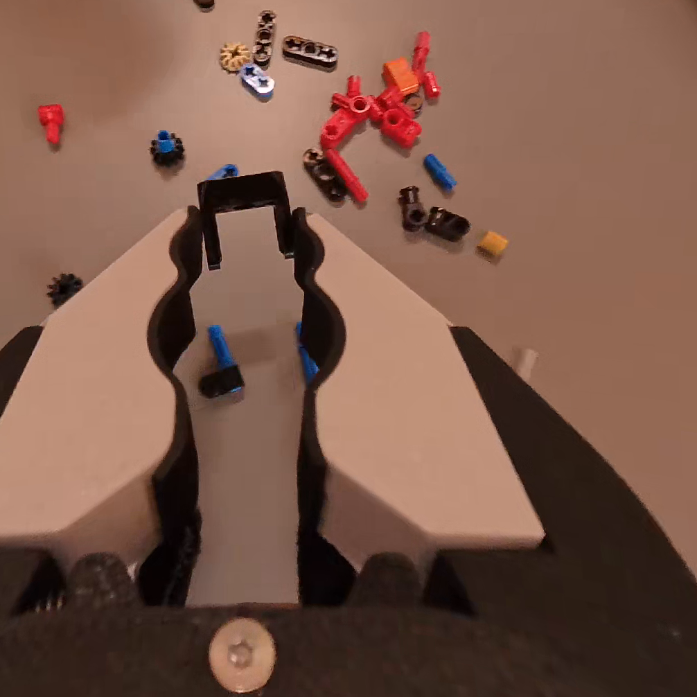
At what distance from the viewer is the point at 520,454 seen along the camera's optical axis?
8.0 centimetres

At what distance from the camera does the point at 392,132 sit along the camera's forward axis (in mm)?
212

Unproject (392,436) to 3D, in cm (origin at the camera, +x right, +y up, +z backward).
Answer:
(0.5, -1.1, -8.0)

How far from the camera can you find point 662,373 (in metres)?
0.23

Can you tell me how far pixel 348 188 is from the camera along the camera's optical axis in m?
0.21

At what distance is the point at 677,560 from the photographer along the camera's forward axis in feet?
0.24

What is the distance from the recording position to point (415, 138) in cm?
21.9

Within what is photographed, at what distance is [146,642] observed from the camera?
5.2 cm

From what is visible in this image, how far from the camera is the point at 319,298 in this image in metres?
0.10

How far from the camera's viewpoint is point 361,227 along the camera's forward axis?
0.697 ft
